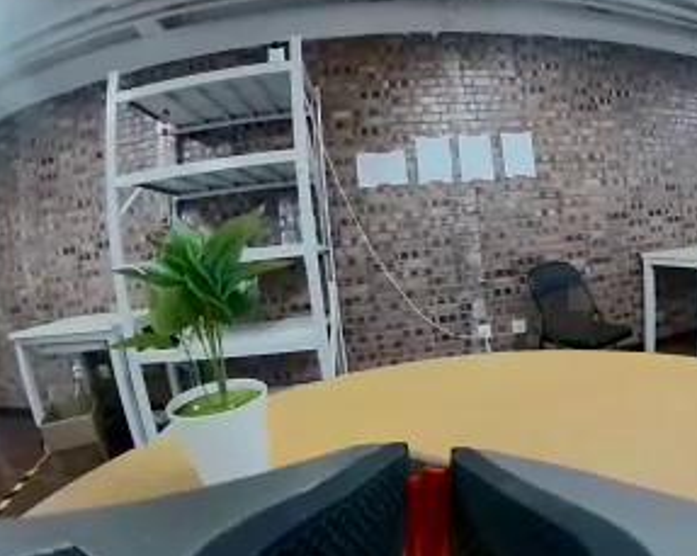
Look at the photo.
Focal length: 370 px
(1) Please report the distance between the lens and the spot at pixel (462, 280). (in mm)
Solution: Around 2026 millimeters.
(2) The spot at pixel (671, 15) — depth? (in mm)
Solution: I'd estimate 1520 millimeters.
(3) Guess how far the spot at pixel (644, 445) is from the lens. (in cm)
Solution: Approximately 26.9 centimeters.
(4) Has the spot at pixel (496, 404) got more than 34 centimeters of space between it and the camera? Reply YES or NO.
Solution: YES.
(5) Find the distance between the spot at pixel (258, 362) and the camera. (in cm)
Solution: That's 224.3 centimeters.
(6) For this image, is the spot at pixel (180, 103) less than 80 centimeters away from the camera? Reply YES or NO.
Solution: NO.
